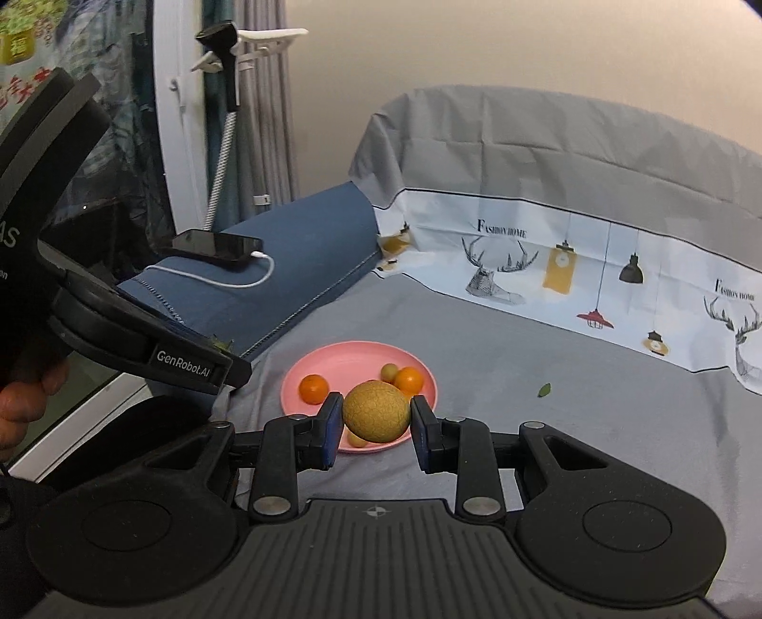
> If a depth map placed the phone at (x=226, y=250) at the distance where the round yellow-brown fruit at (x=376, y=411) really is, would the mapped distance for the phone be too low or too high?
Too low.
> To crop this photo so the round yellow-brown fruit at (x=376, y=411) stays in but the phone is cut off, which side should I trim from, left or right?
Left.
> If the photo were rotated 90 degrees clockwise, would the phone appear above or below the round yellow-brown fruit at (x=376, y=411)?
Above.
